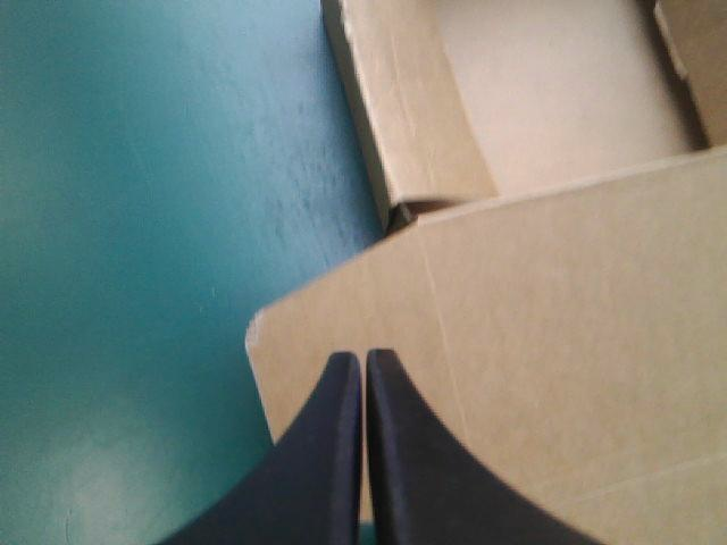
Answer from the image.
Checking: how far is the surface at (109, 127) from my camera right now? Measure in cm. 38.6
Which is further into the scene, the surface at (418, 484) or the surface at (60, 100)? surface at (60, 100)
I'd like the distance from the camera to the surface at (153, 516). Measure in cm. 33.6
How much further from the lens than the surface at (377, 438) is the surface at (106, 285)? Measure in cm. 27.2
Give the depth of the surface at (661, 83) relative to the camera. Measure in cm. 41.3
